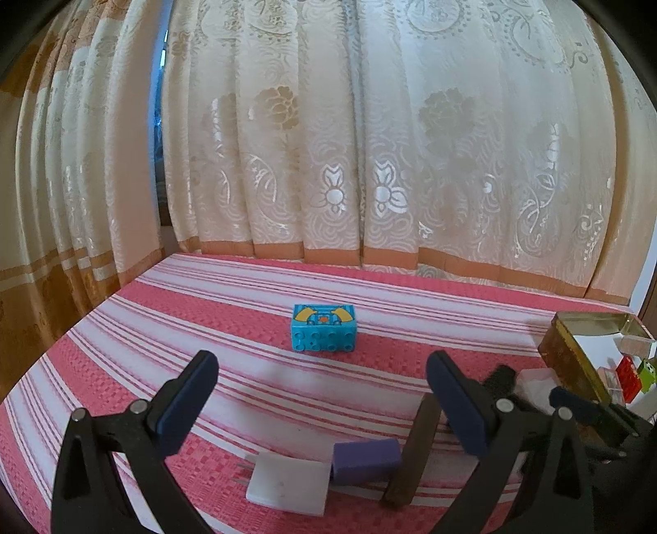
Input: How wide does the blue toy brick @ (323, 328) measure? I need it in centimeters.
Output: The true width of the blue toy brick @ (323, 328) is 6.3 cm.
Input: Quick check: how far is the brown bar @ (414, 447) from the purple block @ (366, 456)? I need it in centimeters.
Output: Going straight from the brown bar @ (414, 447) to the purple block @ (366, 456) covers 3.8 cm.
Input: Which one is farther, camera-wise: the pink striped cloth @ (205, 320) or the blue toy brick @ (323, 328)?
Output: In this photo, of the pink striped cloth @ (205, 320) and the blue toy brick @ (323, 328), the more distant one is the pink striped cloth.
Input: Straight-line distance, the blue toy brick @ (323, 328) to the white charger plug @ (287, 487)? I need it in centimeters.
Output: As the crow flies, the blue toy brick @ (323, 328) to the white charger plug @ (287, 487) is 14.8 cm.
